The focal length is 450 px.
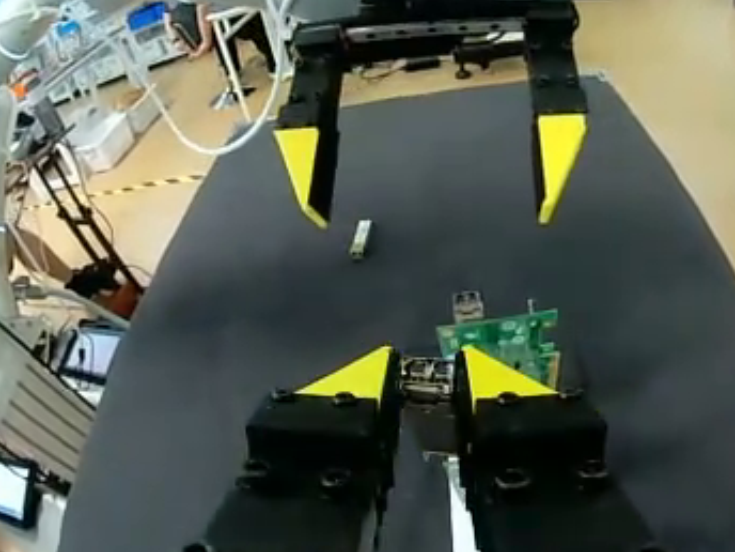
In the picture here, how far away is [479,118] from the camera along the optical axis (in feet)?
2.02

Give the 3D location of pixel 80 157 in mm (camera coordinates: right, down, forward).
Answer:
(-2092, -709, 2678)

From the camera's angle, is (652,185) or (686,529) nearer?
(686,529)

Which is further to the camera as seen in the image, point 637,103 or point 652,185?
point 637,103

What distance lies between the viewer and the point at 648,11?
230.2 centimetres

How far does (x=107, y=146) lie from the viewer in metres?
2.65

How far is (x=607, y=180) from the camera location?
1.547 ft

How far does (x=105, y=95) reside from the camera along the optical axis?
3473mm

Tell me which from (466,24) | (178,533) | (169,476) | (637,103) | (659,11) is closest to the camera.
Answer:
(466,24)

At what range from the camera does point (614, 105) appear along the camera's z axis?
0.56 meters

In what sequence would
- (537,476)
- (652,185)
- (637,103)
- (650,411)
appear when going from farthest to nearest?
(637,103)
(652,185)
(650,411)
(537,476)

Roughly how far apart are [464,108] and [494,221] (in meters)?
0.26

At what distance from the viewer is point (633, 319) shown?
0.35m

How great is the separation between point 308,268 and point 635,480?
1.270 feet

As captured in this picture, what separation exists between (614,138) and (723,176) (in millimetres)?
1265

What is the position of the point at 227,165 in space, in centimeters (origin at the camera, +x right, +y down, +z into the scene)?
(-23.7, -17.3, 71.4)

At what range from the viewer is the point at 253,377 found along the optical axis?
0.43 metres

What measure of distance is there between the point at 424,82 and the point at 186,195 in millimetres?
1371

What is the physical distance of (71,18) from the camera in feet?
7.95

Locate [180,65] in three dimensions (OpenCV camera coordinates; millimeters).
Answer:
(-1892, -1908, 3766)

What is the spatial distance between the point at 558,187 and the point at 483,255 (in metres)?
0.31

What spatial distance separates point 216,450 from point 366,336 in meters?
0.18

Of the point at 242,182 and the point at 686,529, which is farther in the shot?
the point at 242,182
